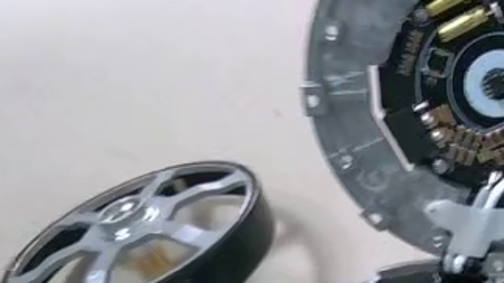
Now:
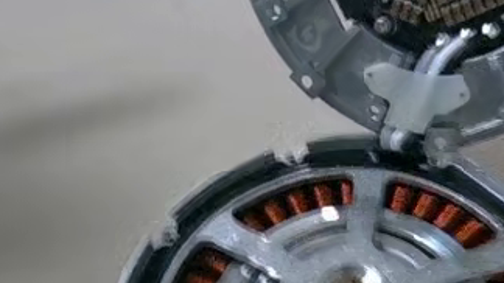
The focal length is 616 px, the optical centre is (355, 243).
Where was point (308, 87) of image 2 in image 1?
[377, 223]
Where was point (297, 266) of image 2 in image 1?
out of view
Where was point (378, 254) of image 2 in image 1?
out of view
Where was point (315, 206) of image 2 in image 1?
out of view
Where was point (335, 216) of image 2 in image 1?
out of view
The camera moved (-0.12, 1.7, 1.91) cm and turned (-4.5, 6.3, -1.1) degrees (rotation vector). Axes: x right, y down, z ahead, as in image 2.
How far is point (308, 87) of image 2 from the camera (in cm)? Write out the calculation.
In image 1: (377, 223)
Lens distortion: small
Corrected for the turn = (377, 223) rotated by (4.5, -6.3, 1.1) degrees = (310, 174)
Disparity in y = 174 - 87 = 87 px
Pixels from centre = 174 - 243 = -69 px
Depth = (focal length * move down - pixels from centre * move ahead) / disparity = (616 * 1.7 - (-69) * 1.91) / 87 = (1047.2 - (-131.79)) / 87 = 1178.99 / 87 = 13.6 cm
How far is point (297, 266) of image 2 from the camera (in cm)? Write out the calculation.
In image 1: out of view, so can't triangulate
Depth ≈ 10.9 cm
